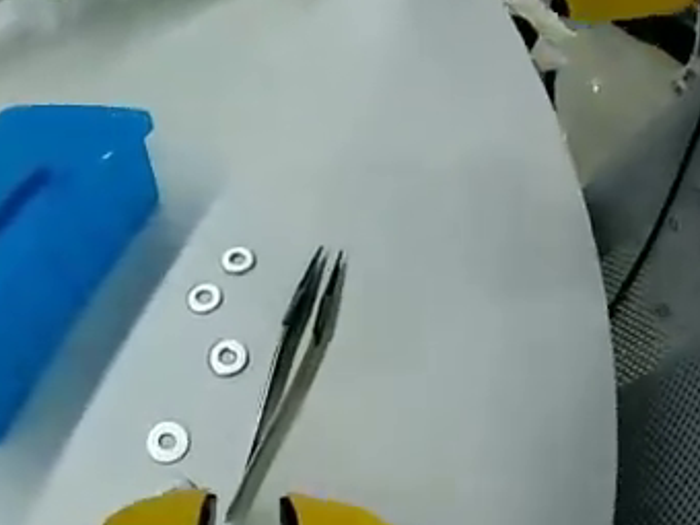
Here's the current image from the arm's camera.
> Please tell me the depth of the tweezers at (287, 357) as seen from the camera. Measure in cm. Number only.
16.9
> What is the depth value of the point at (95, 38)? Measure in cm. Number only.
38.5
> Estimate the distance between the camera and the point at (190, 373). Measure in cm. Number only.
16.1
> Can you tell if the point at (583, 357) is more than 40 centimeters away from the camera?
no
